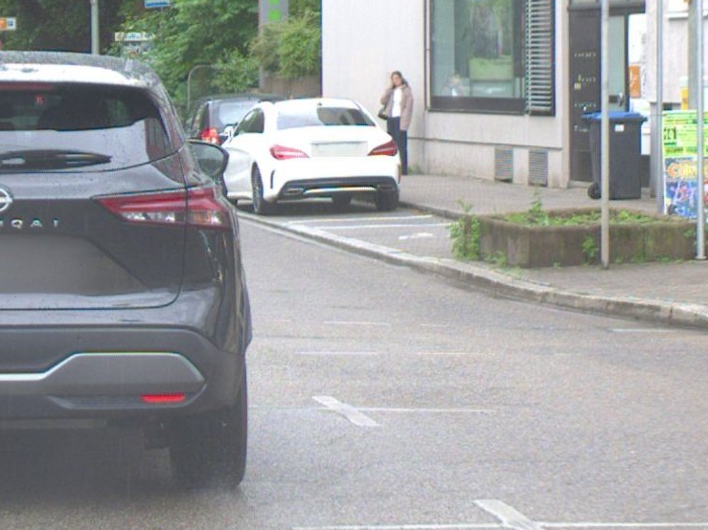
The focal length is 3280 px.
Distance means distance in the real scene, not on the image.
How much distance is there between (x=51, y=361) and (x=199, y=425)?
861 mm

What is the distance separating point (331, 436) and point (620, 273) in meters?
13.7

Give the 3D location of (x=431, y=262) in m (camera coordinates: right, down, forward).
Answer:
(0.70, -0.02, 30.07)

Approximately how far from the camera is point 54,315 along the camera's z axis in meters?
10.7

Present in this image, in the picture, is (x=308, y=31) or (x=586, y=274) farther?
(x=308, y=31)

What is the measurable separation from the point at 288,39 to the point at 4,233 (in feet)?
165

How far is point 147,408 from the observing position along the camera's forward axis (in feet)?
35.4

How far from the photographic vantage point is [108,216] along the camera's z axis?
1071 cm

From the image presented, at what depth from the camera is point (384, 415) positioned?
14.5 metres

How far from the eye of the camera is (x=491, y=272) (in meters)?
28.9

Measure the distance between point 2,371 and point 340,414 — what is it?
4.03 m

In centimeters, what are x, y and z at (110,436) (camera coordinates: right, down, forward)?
(-81, 57, 1090)

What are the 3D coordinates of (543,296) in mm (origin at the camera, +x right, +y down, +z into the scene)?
(1512, 242, 26375)

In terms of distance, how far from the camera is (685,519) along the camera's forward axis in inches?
438

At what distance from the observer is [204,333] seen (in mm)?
10728

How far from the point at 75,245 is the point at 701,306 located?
46.2 feet

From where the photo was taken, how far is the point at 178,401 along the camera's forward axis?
10.8 metres

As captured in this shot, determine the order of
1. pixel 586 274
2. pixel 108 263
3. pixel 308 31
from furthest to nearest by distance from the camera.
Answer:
1. pixel 308 31
2. pixel 586 274
3. pixel 108 263

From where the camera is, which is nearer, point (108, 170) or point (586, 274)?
point (108, 170)

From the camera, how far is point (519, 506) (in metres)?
11.3

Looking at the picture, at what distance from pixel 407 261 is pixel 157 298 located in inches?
781

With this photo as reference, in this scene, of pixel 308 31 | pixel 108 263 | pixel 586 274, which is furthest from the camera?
pixel 308 31
